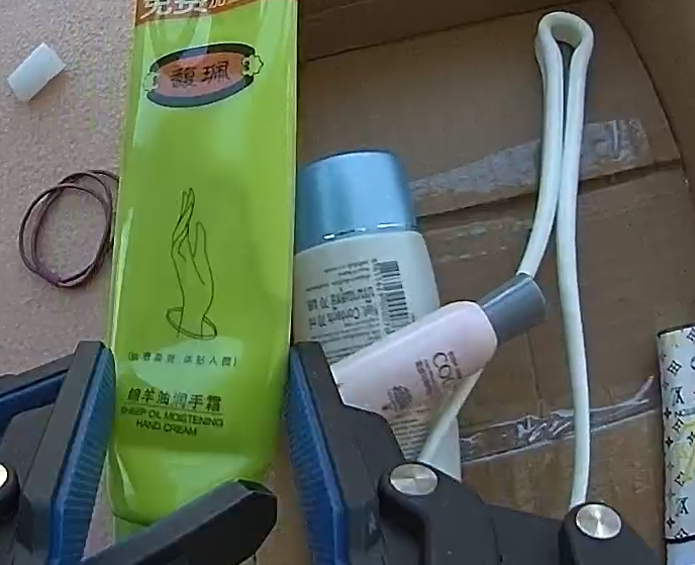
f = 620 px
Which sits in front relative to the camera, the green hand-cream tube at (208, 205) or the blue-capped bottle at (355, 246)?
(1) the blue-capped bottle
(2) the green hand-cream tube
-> (2)
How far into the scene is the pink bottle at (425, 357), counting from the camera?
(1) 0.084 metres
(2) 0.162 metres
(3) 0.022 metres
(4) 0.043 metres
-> (2)
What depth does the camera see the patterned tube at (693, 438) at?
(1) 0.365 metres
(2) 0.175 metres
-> (2)
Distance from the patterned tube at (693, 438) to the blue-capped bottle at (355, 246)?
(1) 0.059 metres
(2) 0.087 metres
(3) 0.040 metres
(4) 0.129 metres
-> (4)
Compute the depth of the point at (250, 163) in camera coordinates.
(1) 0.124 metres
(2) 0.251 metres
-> (1)
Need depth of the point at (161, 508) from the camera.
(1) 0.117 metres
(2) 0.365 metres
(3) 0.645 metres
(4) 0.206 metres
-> (1)
